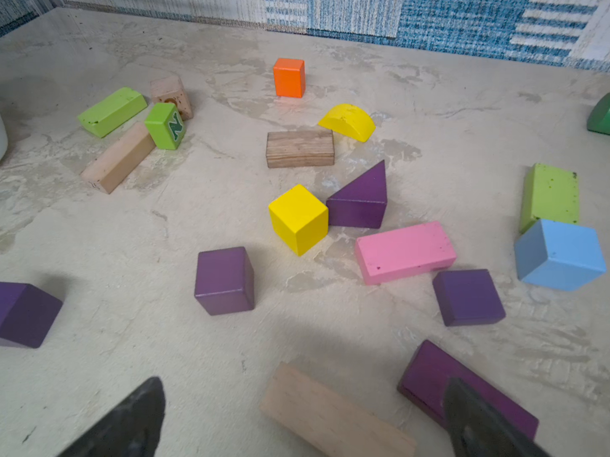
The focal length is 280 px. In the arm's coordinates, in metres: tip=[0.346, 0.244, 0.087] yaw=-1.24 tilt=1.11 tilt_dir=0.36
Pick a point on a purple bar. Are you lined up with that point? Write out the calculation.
Purple bar: pixel (430, 371)
Spot straight below the gripper: (312, 421)
Gap right in the image: about 0.063 m
Gap up in the image: about 0.023 m
Image right, in the arm's axes = (cos(yaw), sin(yaw)) = (cos(-1.24), sin(-1.24)) = (0.325, -0.946)
Image up, in the arm's axes = (-sin(yaw), cos(yaw)) = (0.946, 0.325)
Move = gap right * image right + gap up * image up = 0.063 * (0.325, -0.946) + 0.023 * (0.946, 0.325) = (0.042, -0.052) m
New position = tip + move = (0.346, 0.244) + (0.042, -0.052) = (0.388, 0.192) m
Length of the move = sqrt(0.042^2 + (-0.052)^2) = 0.067 m
Lined up (within 0.02 m)? 0.067 >= 0.02, so no
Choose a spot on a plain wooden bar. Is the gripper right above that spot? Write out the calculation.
Plain wooden bar: pixel (339, 425)
Spot straight below the gripper: (312, 421)
Gap right in the image: about 0.014 m
Gap up in the image: about 0.000 m
Image right, in the arm's axes = (cos(yaw), sin(yaw)) = (cos(-1.24), sin(-1.24)) = (0.325, -0.946)
Image up, in the arm's axes = (-sin(yaw), cos(yaw)) = (0.946, 0.325)
Move = gap right * image right + gap up * image up = 0.014 * (0.325, -0.946) + 0.000 * (0.946, 0.325) = (0.005, -0.013) m
New position = tip + move = (0.346, 0.244) + (0.005, -0.013) = (0.351, 0.231) m
Length of the move = sqrt(0.005^2 + (-0.013)^2) = 0.014 m
Lined up (within 0.02 m)? 0.014 < 0.02, so yes
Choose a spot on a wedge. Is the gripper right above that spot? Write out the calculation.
Wedge: pixel (362, 199)
Spot straight below the gripper: (312, 421)
Gap right in the image: about 0.036 m
Gap up in the image: about 0.122 m
Image right, in the arm's axes = (cos(yaw), sin(yaw)) = (cos(-1.24), sin(-1.24)) = (0.325, -0.946)
Image up, in the arm's axes = (-sin(yaw), cos(yaw)) = (0.946, 0.325)
Move = gap right * image right + gap up * image up = 0.036 * (0.325, -0.946) + 0.122 * (0.946, 0.325) = (0.127, 0.006) m
New position = tip + move = (0.346, 0.244) + (0.127, 0.006) = (0.473, 0.250) m
Length of the move = sqrt(0.127^2 + 0.006^2) = 0.127 m
Lined up (within 0.02 m)? 0.127 >= 0.02, so no
